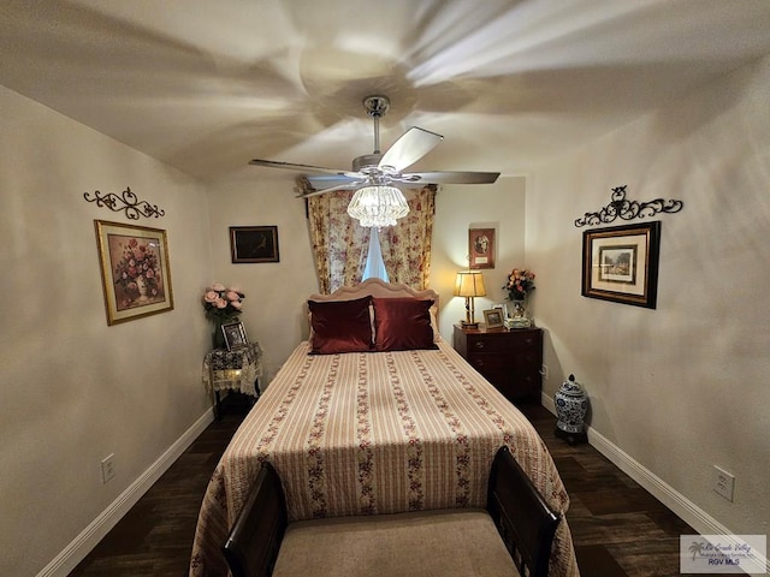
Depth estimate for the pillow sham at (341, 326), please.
3.42 metres
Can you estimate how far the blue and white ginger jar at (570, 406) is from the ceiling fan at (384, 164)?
2.36 metres
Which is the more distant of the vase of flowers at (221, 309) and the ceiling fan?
The vase of flowers
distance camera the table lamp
3.73 metres
